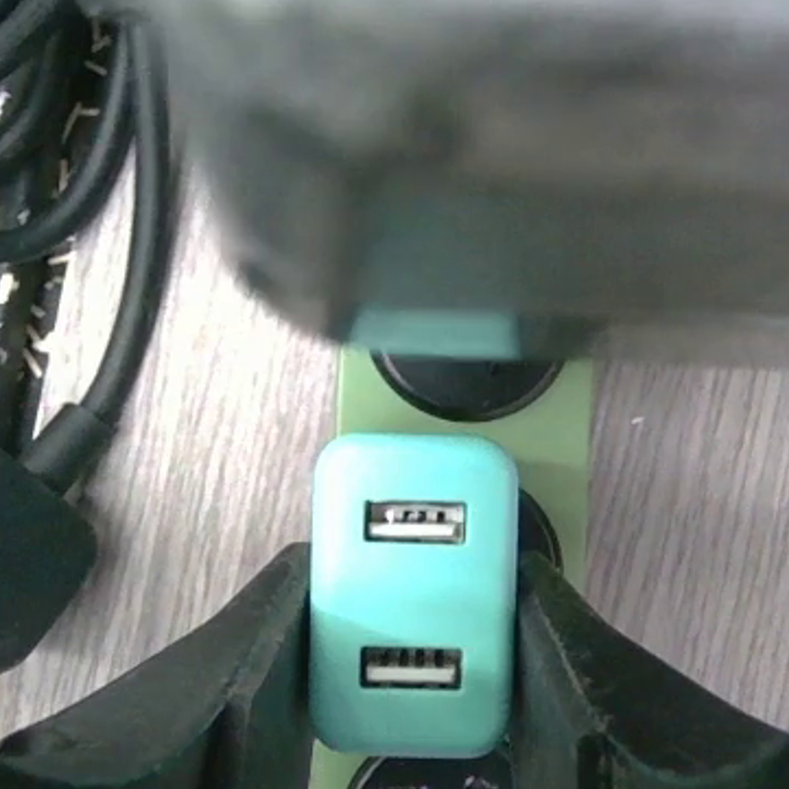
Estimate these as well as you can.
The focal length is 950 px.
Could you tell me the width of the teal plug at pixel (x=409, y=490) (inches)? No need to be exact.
1 in
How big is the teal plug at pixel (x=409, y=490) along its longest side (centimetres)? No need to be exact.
4 cm
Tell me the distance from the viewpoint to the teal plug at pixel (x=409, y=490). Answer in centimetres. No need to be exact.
12 cm
